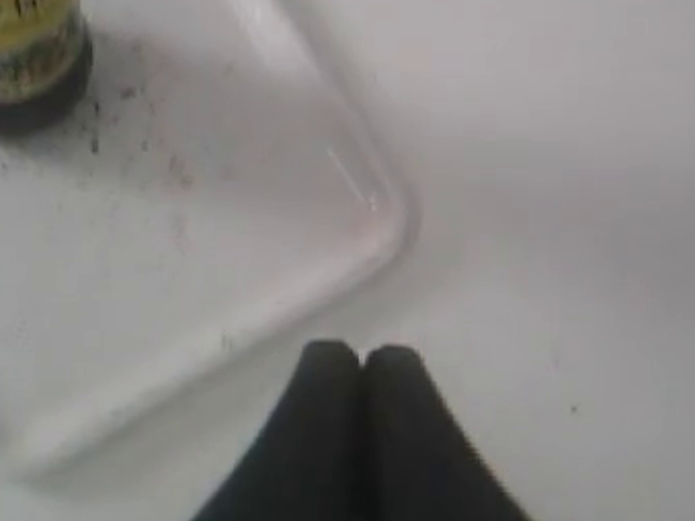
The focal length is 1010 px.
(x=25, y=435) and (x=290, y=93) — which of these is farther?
(x=290, y=93)

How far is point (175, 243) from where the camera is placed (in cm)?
39.5

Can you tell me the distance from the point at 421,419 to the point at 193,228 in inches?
12.12

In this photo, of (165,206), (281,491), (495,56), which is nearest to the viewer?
(281,491)

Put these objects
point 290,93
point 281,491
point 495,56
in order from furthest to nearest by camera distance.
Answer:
point 495,56 → point 290,93 → point 281,491

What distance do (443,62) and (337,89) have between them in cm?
5.5

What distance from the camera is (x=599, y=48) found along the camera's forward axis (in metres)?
0.468

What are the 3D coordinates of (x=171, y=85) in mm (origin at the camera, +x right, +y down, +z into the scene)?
(-74, -73, 417)

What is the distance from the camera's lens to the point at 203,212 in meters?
0.402

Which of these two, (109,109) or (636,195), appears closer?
(109,109)

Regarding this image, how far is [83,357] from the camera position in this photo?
0.375 metres

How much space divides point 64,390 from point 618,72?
28.0cm

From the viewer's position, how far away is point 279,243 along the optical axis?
0.403m

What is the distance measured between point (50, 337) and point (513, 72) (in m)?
0.230

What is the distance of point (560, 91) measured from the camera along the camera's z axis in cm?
45.6

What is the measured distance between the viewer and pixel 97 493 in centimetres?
36.1

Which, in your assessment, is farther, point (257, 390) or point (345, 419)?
point (257, 390)

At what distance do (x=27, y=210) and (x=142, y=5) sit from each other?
103mm

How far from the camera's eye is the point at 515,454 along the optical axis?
394mm

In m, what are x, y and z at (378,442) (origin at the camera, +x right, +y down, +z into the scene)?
(0.003, 0.017, 0.096)

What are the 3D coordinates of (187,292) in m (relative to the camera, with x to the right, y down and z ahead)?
(-0.061, 0.012, 0.390)

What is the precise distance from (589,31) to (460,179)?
0.107 meters

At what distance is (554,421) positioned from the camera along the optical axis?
1.317ft
